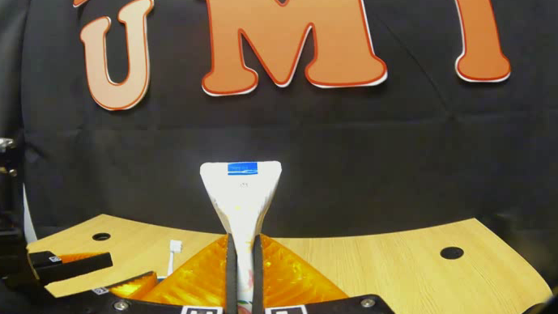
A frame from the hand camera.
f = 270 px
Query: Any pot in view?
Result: No.
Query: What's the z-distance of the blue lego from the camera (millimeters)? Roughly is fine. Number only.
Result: Not in frame.
